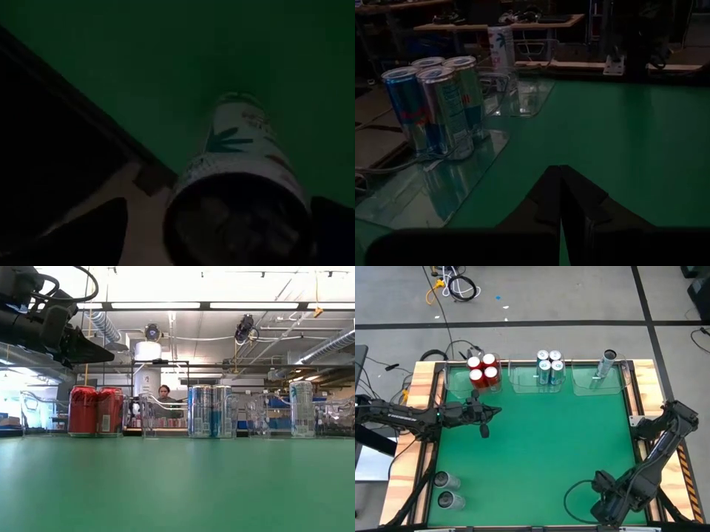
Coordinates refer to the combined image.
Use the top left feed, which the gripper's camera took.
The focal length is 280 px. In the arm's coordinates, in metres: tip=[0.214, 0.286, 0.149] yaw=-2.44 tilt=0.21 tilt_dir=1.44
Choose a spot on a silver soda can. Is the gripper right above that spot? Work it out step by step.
Silver soda can: pixel (239, 186)
Where the gripper would land: (216, 205)
Offset right in the image ≈ 0.009 m
Offset up in the image ≈ 0.009 m
Image right, in the arm's axes = (cos(yaw), sin(yaw)) = (cos(-2.44), sin(-2.44)) = (-0.764, -0.645)
Image up, in the arm's axes = (-sin(yaw), cos(yaw)) = (0.645, -0.764)
Move = offset right × image right + offset up × image up = 0.009 × (-0.764, -0.645) + 0.009 × (0.645, -0.764) = (-0.001, -0.013) m
Target = tip + move = (0.214, 0.286) + (-0.001, -0.013) = (0.213, 0.273) m
Distance to move = √((-0.001)² + (-0.013)²) = 0.013 m
Lined up (within 0.02 m)? 0.013 < 0.02, so yes
